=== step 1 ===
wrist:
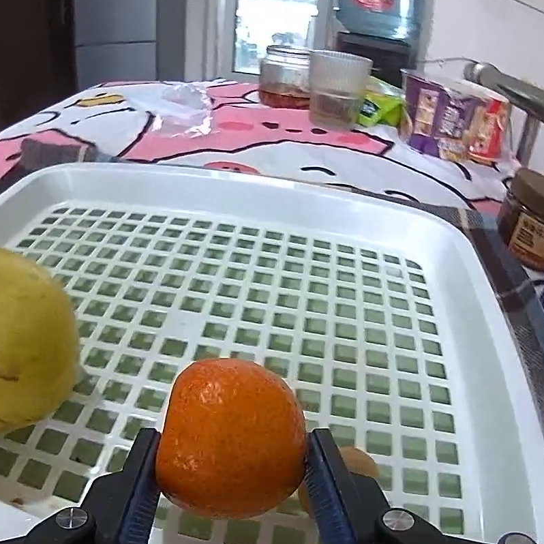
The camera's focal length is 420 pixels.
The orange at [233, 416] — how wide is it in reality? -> 0.037 m.
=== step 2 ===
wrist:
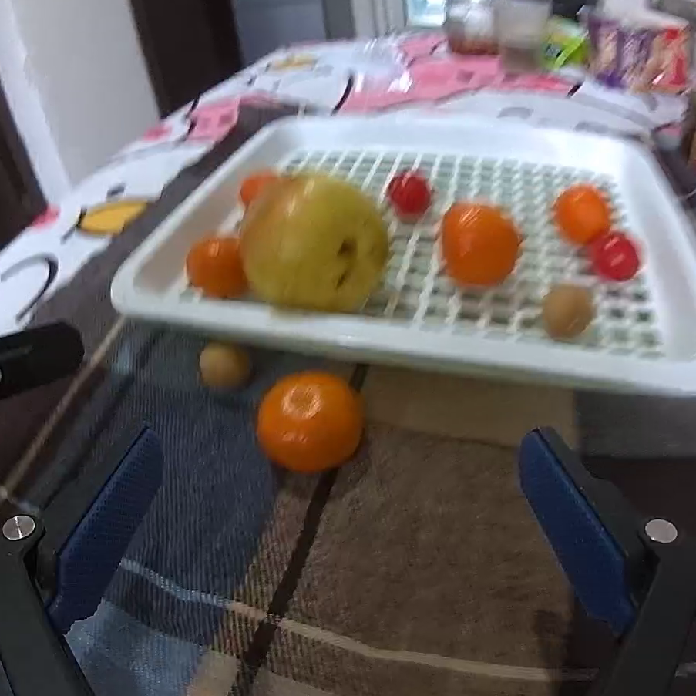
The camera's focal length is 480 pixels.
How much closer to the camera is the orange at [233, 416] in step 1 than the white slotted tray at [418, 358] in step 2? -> 0.084 m.
